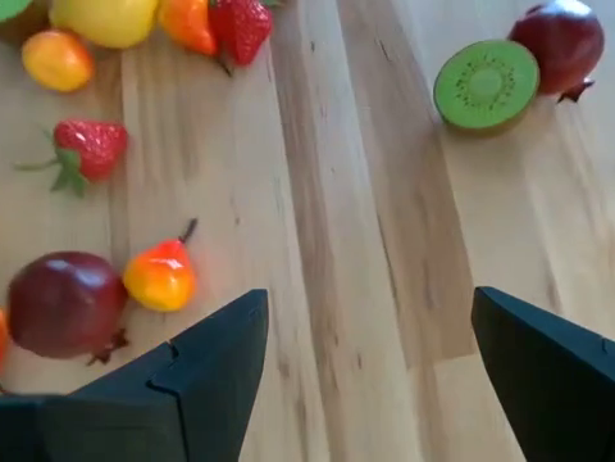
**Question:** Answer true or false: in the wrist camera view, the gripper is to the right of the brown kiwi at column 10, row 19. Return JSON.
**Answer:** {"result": "true"}

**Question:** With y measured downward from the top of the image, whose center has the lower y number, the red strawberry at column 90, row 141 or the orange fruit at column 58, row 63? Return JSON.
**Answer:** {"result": "the orange fruit"}

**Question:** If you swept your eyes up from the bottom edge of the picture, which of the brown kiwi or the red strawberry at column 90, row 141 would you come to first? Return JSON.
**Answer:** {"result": "the red strawberry"}

